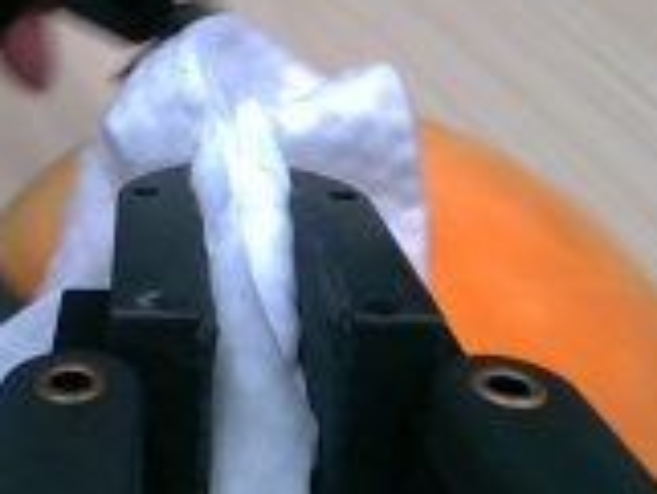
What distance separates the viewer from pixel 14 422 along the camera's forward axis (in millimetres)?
62

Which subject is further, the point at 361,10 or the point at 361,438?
the point at 361,10

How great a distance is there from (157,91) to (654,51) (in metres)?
0.33

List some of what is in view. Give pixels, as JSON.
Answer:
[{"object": "ball", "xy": [544, 300]}, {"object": "wipe", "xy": [263, 124]}]

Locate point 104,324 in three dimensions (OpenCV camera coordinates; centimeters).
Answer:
(-2.1, 0.7, 8.1)

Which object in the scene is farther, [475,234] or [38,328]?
[475,234]

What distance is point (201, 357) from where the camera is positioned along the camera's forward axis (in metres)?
0.07

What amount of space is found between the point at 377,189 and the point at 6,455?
75 mm

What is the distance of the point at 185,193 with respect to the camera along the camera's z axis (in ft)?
0.31

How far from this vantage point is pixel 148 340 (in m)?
0.07

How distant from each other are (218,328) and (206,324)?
12 millimetres

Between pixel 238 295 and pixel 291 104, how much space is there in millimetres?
44

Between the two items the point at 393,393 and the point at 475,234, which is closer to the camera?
the point at 393,393

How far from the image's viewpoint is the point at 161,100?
4.49 inches

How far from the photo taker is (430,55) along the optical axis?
0.35 metres

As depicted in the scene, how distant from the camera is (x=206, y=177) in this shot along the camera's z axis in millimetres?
96

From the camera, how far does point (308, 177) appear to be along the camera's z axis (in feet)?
0.34

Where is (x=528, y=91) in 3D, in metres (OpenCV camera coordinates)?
(0.074, -0.060, 0.356)
